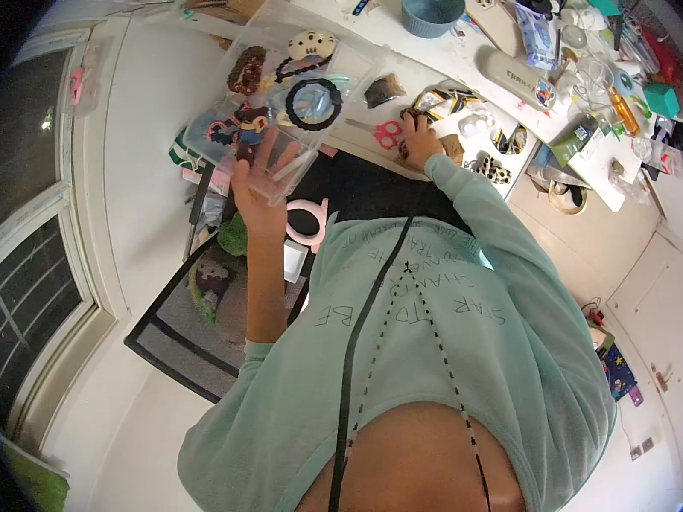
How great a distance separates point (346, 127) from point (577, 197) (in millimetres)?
922

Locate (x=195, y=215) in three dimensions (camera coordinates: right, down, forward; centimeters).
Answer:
(-45.7, -12.8, 72.2)

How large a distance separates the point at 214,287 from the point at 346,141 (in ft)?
3.744

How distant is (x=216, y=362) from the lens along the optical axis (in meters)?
0.653

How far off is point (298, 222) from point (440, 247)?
0.584 m

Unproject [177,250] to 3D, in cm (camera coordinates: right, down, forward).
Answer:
(-77.3, -3.1, 106.1)

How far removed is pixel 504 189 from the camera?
19.15 inches

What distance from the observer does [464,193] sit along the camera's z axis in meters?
0.343

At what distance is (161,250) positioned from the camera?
1.026m

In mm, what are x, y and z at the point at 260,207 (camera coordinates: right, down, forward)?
(-93, -55, 286)

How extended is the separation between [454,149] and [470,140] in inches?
1.78

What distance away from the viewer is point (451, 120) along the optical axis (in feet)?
1.499

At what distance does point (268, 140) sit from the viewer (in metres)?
0.296

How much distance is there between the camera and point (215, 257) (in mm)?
1302

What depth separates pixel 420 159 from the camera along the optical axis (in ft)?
1.437

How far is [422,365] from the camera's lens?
18.4 centimetres
